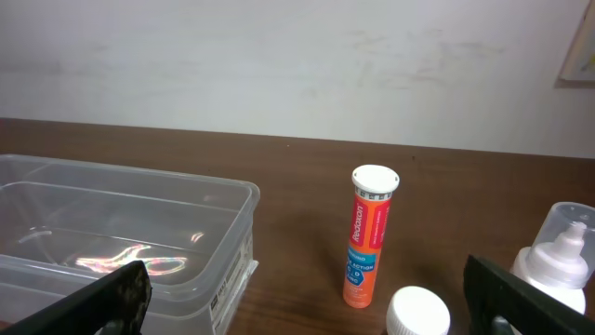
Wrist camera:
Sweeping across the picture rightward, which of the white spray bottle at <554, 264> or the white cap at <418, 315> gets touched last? the white spray bottle
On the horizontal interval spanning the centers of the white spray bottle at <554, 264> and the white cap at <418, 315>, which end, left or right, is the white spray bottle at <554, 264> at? right
